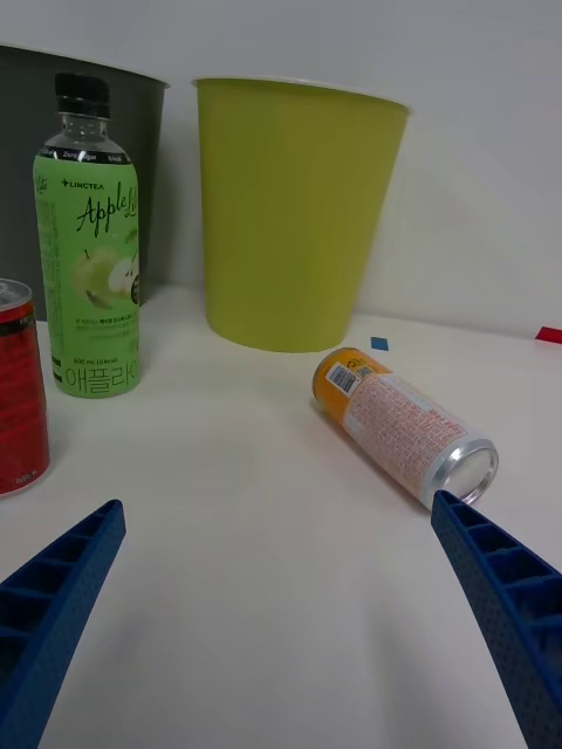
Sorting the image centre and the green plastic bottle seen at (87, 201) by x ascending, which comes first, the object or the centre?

the object

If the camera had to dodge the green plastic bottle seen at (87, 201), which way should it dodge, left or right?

right

